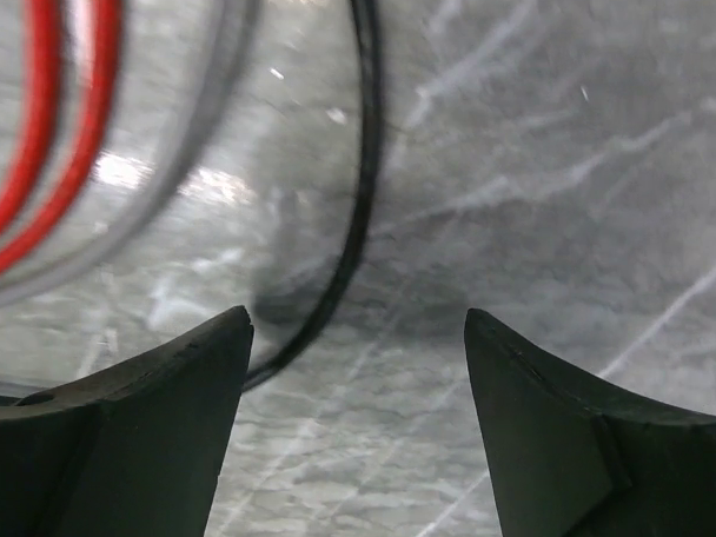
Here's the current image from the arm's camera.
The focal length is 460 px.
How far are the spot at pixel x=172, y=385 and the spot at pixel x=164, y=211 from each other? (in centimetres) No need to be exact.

Approx. 7 cm.

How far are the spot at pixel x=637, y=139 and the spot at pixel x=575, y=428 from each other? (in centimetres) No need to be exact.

Approx. 9 cm.

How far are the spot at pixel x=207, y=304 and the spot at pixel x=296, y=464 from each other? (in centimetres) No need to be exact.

Approx. 8 cm.

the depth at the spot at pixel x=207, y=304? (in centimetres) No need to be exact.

Approx. 16 cm.

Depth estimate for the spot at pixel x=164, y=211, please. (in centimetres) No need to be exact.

Approx. 14 cm.

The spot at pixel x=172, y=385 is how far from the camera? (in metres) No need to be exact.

Approx. 0.10 m.

